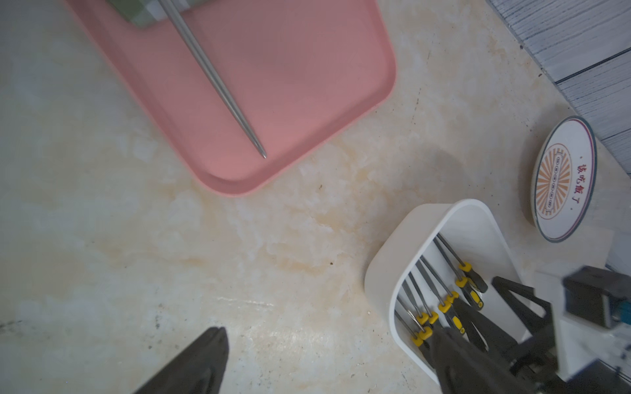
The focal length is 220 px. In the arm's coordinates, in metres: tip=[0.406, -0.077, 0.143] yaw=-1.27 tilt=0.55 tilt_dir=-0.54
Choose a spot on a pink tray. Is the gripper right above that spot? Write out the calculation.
Pink tray: pixel (301, 56)
Spot straight below the gripper: (265, 246)
Error right in the image ~ 0.035 m
Error up in the image ~ 0.164 m
Image right, in the arm's axes = (cos(yaw), sin(yaw)) = (cos(-1.27), sin(-1.27)) = (0.296, -0.955)
Image up, in the arm's axes = (-sin(yaw), cos(yaw)) = (0.955, 0.296)
Move = error right * image right + error up * image up = 0.035 * (0.296, -0.955) + 0.164 * (0.955, 0.296) = (0.167, 0.015) m
New position = tip + move = (0.406, -0.077) + (0.167, 0.015) = (0.573, -0.062) m
Length of the move = sqrt(0.167**2 + 0.015**2) = 0.168 m
Lined up (within 0.02 m)? 0.168 >= 0.02, so no
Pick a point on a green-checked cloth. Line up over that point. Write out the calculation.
Green-checked cloth: pixel (143, 12)
Spot straight below the gripper: (265, 246)
Error right in the image ~ -0.079 m
Error up in the image ~ 0.167 m
Image right, in the arm's axes = (cos(yaw), sin(yaw)) = (cos(-1.27), sin(-1.27)) = (0.296, -0.955)
Image up, in the arm's axes = (-sin(yaw), cos(yaw)) = (0.955, 0.296)
Move = error right * image right + error up * image up = -0.079 * (0.296, -0.955) + 0.167 * (0.955, 0.296) = (0.136, 0.125) m
New position = tip + move = (0.406, -0.077) + (0.136, 0.125) = (0.542, 0.048) m
Length of the move = sqrt(0.136**2 + 0.125**2) = 0.185 m
Lined up to begin with (within 0.02 m)? 0.185 >= 0.02, so no
